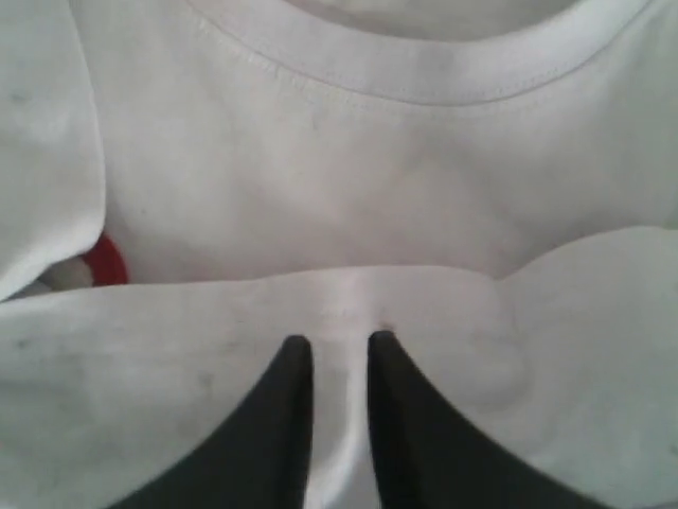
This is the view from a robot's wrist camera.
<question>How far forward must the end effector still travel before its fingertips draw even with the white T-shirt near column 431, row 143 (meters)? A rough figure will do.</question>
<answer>About 0.05 m</answer>
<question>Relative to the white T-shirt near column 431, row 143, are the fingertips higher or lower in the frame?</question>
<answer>Lower</answer>
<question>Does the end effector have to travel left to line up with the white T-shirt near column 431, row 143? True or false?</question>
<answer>False</answer>
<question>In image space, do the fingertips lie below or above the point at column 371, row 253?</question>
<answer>Below</answer>
